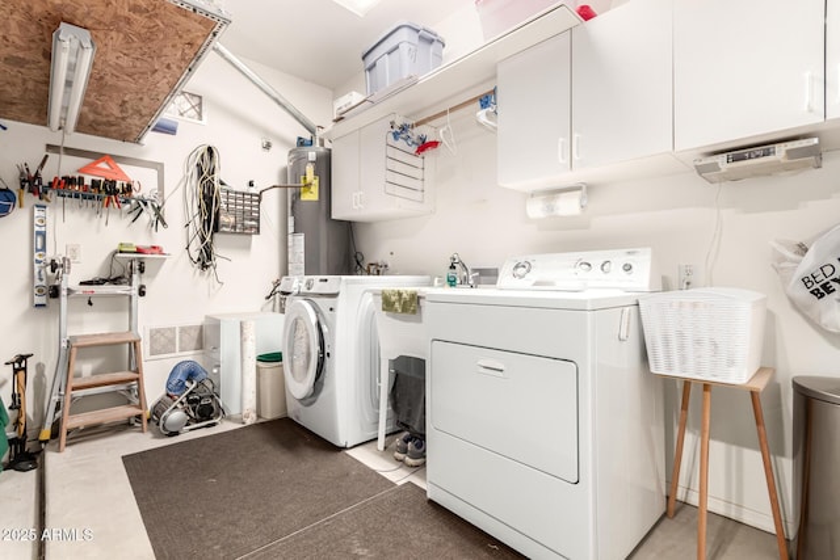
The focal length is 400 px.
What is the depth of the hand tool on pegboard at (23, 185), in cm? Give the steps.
Edges: (22, 163), (23, 207)
Actual size ≈ 29.9 cm
Size in pixels = sqrt((23 - 22)^2 + (207 - 163)^2) = 44 px
Distance = focal length * actual size / size in pixels = 400 * 29.9 / 44 = 271.8 cm
